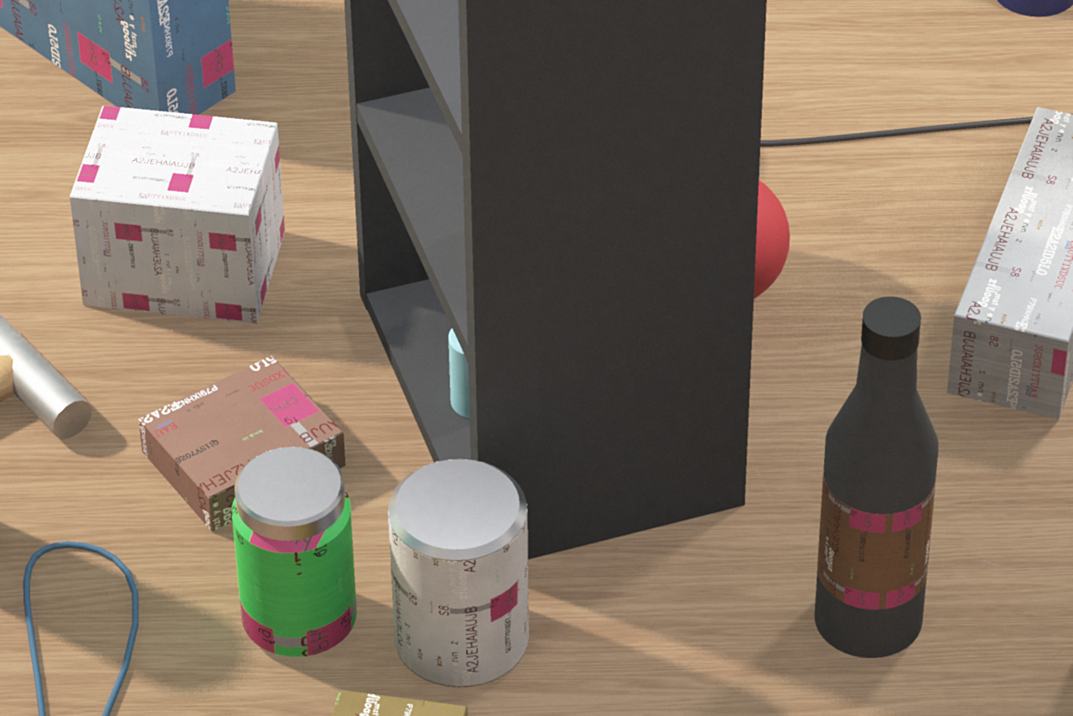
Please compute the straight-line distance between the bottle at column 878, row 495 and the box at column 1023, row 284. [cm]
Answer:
26 cm
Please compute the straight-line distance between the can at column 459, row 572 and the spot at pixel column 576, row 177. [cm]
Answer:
22 cm
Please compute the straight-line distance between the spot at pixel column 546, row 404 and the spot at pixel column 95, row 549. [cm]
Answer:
28 cm
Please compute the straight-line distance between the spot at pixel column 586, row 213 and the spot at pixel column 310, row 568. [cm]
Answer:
25 cm
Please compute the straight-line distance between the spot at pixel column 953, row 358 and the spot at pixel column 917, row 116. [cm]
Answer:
25 cm
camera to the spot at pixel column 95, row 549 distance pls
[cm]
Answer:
220 cm
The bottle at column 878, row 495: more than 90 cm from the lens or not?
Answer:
yes
